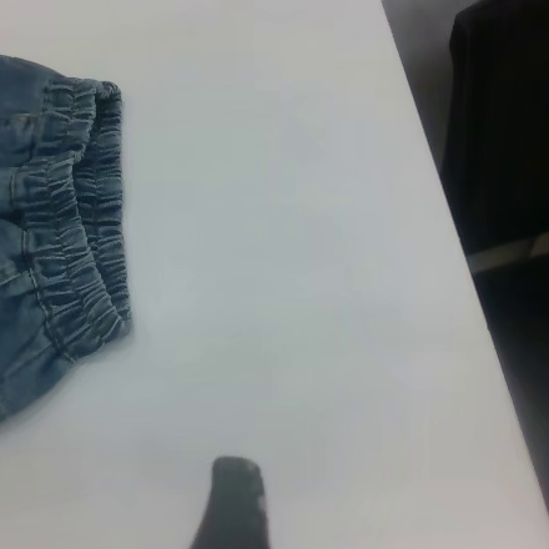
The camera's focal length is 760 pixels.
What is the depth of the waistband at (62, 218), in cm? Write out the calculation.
Actual size ≈ 6.6 cm
Edges: (22, 220), (120, 216)
Size in pixels = √((120 - 22)² + (220 - 216)²) = 98 px
Depth = focal length · actual size / size in pixels = 760 · 6.6 / 98 = 51.2 cm
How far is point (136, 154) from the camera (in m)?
0.57
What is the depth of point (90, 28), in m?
0.65
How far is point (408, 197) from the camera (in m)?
0.53
